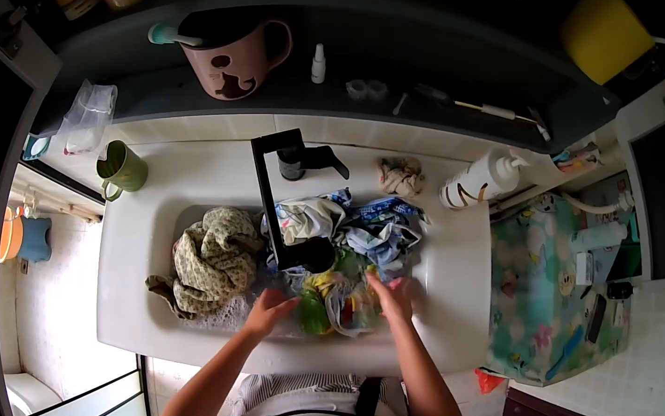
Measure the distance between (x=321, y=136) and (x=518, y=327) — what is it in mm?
787

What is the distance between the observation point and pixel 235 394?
44.7 centimetres

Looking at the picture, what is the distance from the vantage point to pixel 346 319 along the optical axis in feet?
1.824

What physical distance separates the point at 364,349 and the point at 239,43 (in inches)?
21.75

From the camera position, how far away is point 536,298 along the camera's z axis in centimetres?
64.4

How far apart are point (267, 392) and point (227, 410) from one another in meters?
0.133

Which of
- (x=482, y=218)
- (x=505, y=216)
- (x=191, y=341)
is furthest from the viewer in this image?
(x=505, y=216)

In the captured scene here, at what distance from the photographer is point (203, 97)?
319 millimetres

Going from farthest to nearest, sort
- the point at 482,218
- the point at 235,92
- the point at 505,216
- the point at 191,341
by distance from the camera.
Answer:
the point at 505,216
the point at 482,218
the point at 191,341
the point at 235,92

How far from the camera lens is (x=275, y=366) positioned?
1.583 feet

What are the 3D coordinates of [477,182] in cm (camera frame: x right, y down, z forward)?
(25.7, -4.9, 46.3)

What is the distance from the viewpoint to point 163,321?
1.613 ft

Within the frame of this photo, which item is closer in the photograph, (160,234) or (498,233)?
(160,234)

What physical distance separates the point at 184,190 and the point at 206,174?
0.060 meters

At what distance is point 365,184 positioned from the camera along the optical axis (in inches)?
22.72

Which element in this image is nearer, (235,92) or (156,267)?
(235,92)

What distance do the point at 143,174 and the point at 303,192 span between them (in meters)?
0.366

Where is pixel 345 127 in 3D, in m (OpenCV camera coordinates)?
(0.025, -0.151, 0.527)

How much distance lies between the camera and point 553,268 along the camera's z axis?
61.0 cm

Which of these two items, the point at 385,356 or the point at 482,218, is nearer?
the point at 385,356

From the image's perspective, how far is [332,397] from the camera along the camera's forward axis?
0.356 metres

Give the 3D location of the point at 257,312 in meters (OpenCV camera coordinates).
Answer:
(-0.135, 0.188, 0.481)

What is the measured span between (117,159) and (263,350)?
1.674 ft
